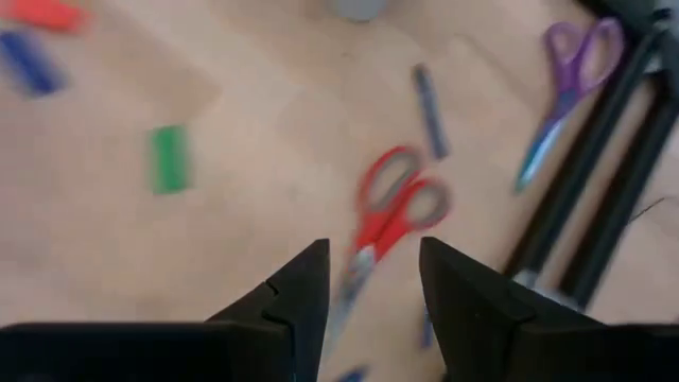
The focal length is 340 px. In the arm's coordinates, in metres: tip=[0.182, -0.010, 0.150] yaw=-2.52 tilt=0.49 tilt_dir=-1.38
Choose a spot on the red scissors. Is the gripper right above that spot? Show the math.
Red scissors: pixel (395, 212)
Where the gripper would land: (307, 233)
Offset right in the picture ≈ 0.073 m
Offset up in the picture ≈ 0.016 m
Picture right, in the arm's axes = (cos(yaw), sin(yaw)) = (cos(-2.52), sin(-2.52)) = (-0.813, -0.582)
Picture up, in the arm's axes = (-sin(yaw), cos(yaw)) = (0.582, -0.813)
Move = offset right * picture right + offset up * picture up = 0.073 * (-0.813, -0.582) + 0.016 * (0.582, -0.813) = (-0.050, -0.055) m
Goal = tip + move = (0.182, -0.010) + (-0.050, -0.055) = (0.132, -0.065) m
Length of the move = sqrt((-0.050)^2 + (-0.055)^2) = 0.074 m
Lined up (within 0.02 m)? 0.074 >= 0.02, so no
